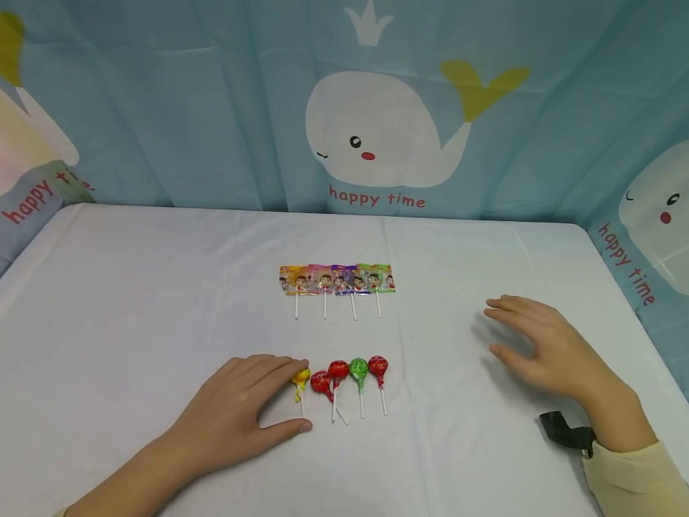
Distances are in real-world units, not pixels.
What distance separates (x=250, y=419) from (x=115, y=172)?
48.6cm

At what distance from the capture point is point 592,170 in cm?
56.6

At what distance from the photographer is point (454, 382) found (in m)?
0.45

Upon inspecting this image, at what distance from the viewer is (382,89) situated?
0.45 m

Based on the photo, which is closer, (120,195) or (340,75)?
(340,75)

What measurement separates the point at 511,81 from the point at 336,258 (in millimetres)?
388

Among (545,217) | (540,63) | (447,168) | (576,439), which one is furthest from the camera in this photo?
(545,217)

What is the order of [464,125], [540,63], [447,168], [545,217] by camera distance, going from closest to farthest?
[540,63] < [464,125] < [447,168] < [545,217]

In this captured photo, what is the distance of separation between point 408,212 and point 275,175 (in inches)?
10.20

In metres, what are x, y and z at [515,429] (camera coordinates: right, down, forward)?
(0.221, 0.246, 0.409)

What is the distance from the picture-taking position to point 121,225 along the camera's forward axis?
63.2cm

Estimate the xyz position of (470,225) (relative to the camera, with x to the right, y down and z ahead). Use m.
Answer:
(0.254, -0.074, 0.651)

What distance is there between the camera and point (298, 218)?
651mm

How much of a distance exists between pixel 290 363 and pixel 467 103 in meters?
0.45

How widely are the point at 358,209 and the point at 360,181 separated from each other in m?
0.07

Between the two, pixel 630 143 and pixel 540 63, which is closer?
pixel 540 63

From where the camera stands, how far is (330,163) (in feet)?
1.89

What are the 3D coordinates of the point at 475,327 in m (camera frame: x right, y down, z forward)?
(0.206, 0.119, 0.502)

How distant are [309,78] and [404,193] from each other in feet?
0.84

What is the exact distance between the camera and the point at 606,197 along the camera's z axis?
586 millimetres

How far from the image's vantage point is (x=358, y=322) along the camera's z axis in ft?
1.67

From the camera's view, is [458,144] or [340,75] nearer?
[340,75]

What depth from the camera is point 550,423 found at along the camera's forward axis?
0.39m
